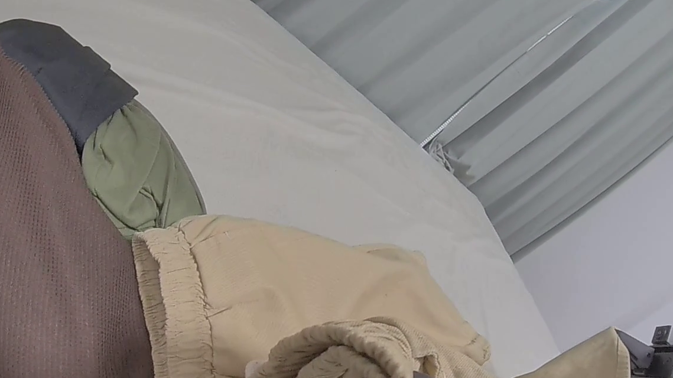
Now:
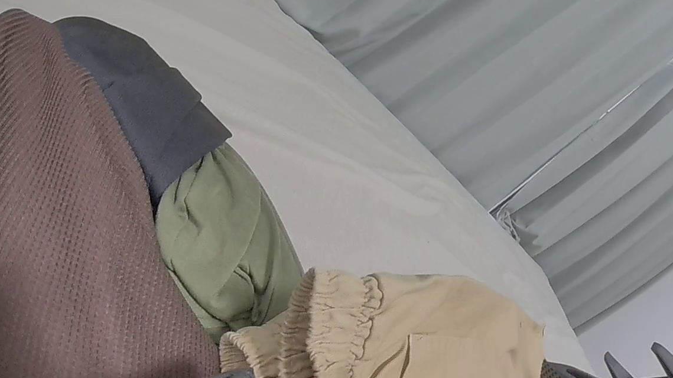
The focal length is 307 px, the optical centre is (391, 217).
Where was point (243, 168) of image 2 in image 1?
[147, 117]
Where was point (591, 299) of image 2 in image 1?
[526, 225]
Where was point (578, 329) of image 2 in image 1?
[516, 255]
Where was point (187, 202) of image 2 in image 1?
[102, 147]
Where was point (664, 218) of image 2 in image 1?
[595, 148]
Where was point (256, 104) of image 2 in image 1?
[164, 61]
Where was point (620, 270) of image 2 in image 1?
[554, 197]
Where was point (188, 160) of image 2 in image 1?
[102, 116]
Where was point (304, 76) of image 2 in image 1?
[215, 27]
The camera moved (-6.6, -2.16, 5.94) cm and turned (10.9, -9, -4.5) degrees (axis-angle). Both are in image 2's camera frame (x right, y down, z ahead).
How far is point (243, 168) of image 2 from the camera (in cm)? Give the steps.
In image 1: (147, 117)
Lens distortion: too large to triangulate
Estimated depth ≈ 20.3 cm
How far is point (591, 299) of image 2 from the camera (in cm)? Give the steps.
In image 1: (526, 225)
Lens distortion: too large to triangulate
Estimated depth ≈ 172.4 cm
